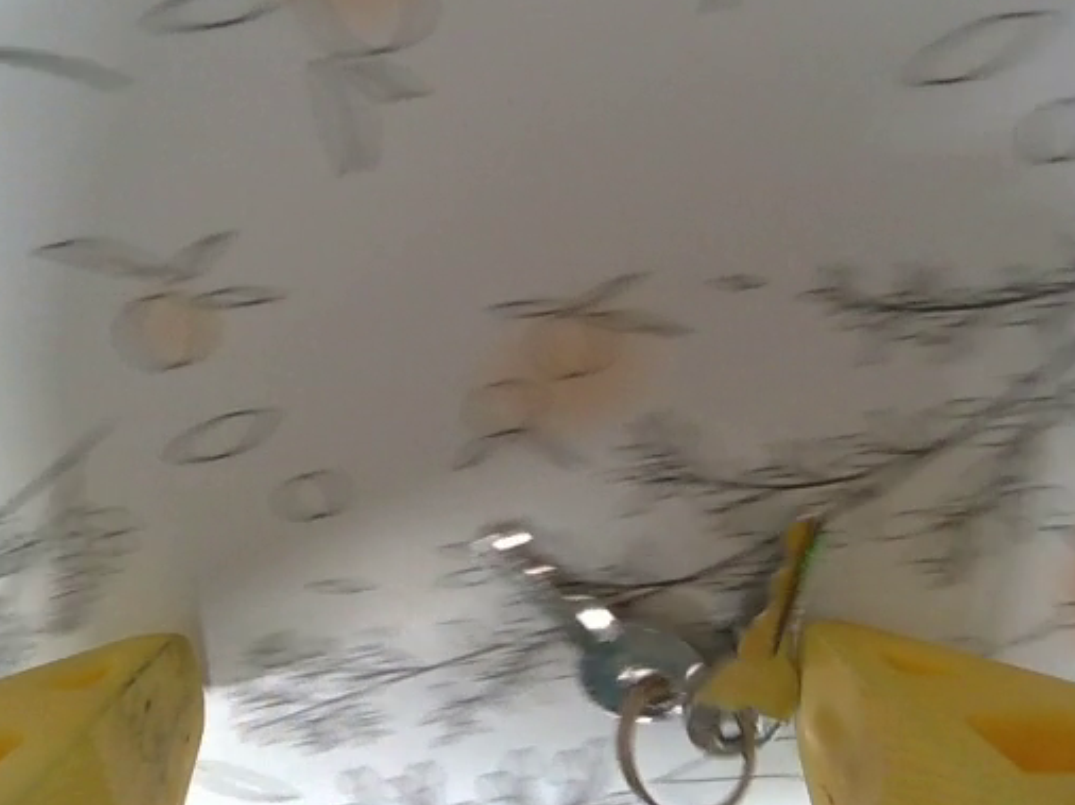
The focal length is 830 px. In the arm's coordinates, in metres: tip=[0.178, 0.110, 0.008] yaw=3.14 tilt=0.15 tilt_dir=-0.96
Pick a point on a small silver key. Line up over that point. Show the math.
Small silver key: pixel (623, 651)
Where the gripper would land: (490, 667)
Gap right in the image: about 0.015 m
Gap up in the image: about 0.003 m
Image right, in the arm's axes = (cos(yaw), sin(yaw)) = (cos(3.14), sin(3.14)) = (-1.000, 0.002)
Image up, in the arm's axes = (-sin(yaw), cos(yaw)) = (-0.002, -1.000)
Move = gap right * image right + gap up * image up = 0.015 * (-1.000, 0.002) + 0.003 * (-0.002, -1.000) = (-0.015, -0.003) m
New position = tip + move = (0.178, 0.110) + (-0.015, -0.003) = (0.163, 0.107) m
Length of the move = sqrt((-0.015)^2 + (-0.003)^2) = 0.015 m
Lined up before the move (within 0.02 m)? 0.015 < 0.02, so yes
